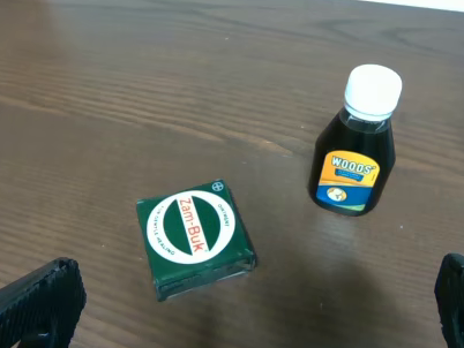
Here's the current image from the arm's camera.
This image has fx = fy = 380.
the dark bottle at (354, 145) measured width	46 millimeters
gripper opening for the white cap at (375, 82)	29 millimeters
camera depth of the dark bottle at (354, 145)	236 millimeters
